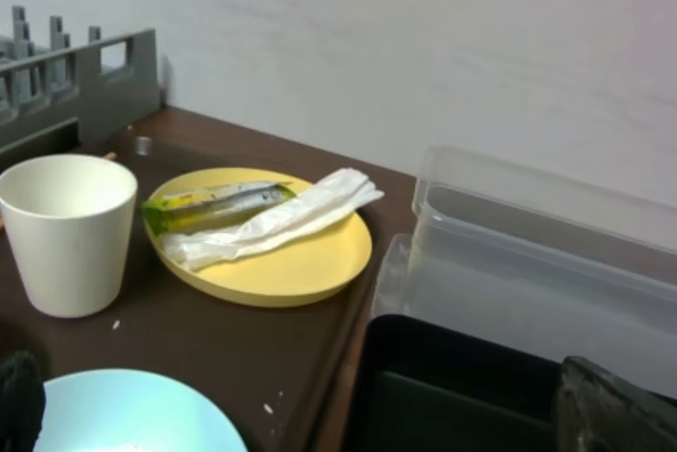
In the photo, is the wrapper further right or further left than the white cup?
right
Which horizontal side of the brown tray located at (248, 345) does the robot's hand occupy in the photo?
right
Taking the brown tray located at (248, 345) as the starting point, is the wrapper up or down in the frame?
up
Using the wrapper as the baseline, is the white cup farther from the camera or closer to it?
closer
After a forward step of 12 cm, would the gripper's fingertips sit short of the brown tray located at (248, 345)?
Yes
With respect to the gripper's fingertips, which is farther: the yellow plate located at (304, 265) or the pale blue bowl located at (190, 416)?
yellow plate
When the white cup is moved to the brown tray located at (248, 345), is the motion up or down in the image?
down
